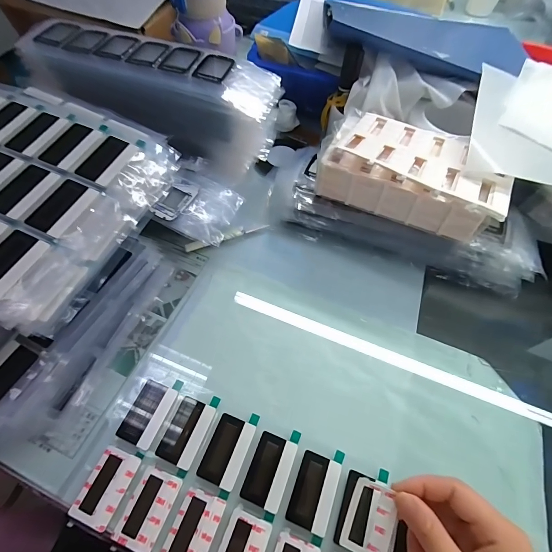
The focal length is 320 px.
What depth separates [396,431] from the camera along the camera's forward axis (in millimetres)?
306

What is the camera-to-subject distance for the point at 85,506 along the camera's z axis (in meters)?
0.261

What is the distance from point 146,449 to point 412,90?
500 millimetres

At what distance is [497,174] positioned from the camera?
13.32 inches

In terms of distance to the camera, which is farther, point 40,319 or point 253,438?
point 253,438

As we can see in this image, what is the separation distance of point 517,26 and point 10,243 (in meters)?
1.039

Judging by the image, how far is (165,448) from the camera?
0.285 m

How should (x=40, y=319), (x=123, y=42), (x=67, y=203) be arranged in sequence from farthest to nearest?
(x=123, y=42)
(x=67, y=203)
(x=40, y=319)

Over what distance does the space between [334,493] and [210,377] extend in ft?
0.490

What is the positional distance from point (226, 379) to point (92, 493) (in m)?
0.139

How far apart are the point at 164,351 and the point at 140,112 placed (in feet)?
0.944

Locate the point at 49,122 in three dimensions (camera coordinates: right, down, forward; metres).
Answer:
(-0.229, -0.154, 0.324)

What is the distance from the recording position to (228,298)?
1.251 ft

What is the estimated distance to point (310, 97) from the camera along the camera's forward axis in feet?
1.797

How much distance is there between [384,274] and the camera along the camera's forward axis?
39.0 cm

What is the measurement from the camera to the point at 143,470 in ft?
0.905

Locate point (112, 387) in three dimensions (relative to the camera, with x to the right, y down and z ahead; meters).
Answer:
(-0.159, 0.108, 0.313)

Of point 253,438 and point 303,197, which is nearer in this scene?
point 253,438

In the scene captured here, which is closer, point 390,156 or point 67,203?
point 67,203

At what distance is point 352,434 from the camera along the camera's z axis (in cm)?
30.1

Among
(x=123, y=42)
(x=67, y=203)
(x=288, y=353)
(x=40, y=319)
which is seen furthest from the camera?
(x=123, y=42)

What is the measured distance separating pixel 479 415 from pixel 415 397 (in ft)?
0.195

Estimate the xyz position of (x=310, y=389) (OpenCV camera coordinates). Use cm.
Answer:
(3.5, 11.4, 32.2)
